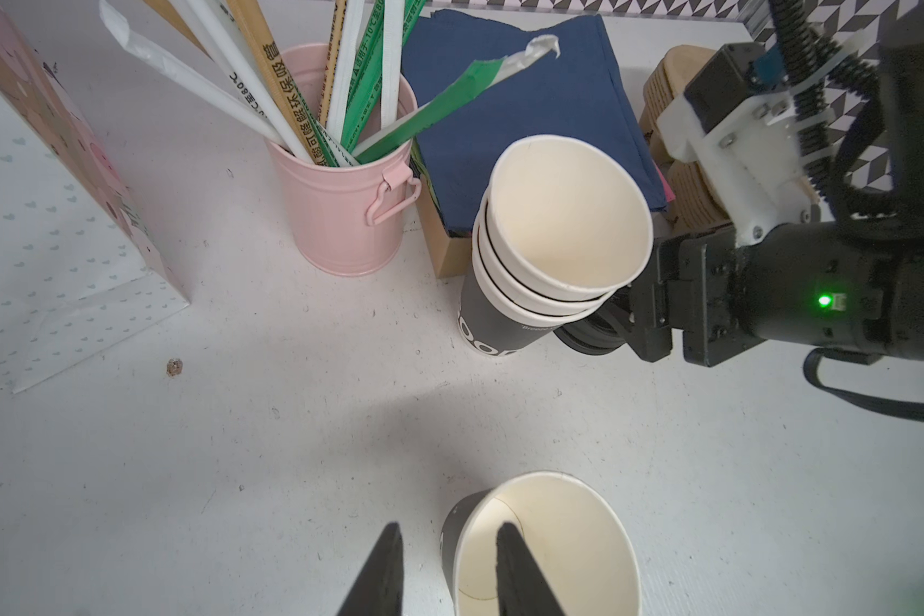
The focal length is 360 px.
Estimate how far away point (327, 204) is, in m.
0.227
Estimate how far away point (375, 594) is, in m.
0.069
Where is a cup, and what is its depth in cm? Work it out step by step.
Pixel: (567, 212)
Edge pixels: (556, 299), (582, 141)
Apparent span = sqrt((582 - 556)**2 + (299 - 141)**2) = 160 px
True span ~ 8.5 cm
Distance from the camera = focal length * true span / apparent span = 360 * 8.5 / 160 = 19.1 cm
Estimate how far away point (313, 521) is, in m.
0.243
